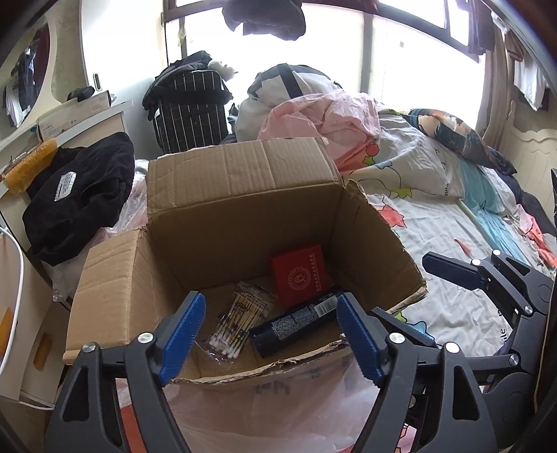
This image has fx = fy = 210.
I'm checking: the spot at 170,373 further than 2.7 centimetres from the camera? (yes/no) yes
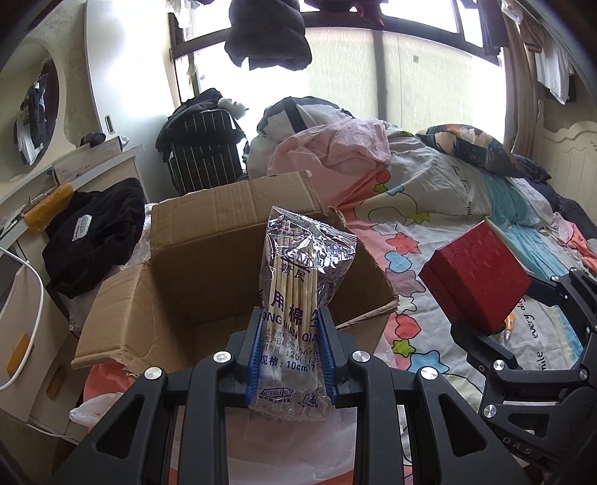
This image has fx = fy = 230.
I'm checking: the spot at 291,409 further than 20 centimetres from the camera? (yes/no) no
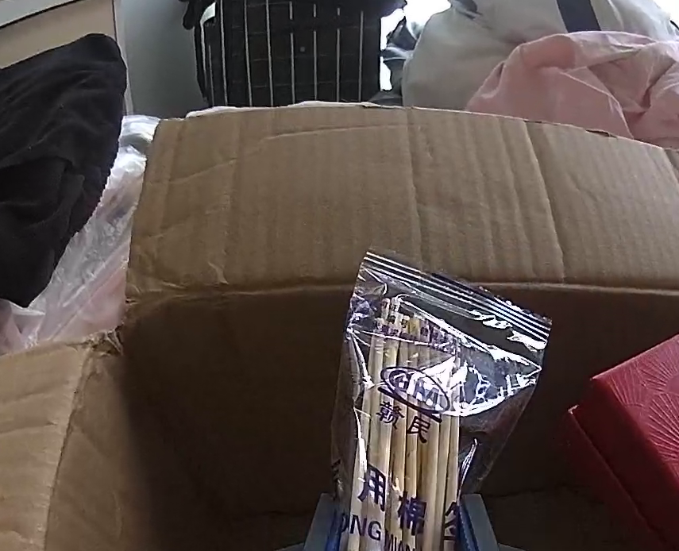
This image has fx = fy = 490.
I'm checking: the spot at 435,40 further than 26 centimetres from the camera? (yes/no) yes
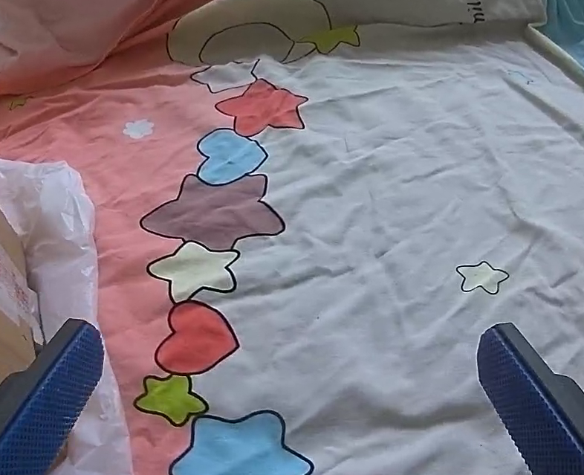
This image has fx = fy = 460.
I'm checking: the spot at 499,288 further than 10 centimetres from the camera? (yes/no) yes
